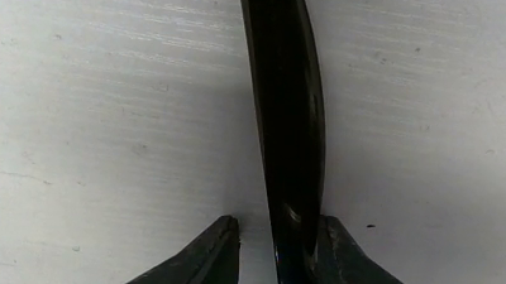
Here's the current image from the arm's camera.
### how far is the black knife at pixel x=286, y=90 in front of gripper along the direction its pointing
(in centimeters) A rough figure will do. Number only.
1

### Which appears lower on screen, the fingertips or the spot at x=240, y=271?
The spot at x=240, y=271

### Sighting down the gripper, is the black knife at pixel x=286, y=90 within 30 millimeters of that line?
Nope

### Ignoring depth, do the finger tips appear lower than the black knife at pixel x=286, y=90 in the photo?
Yep

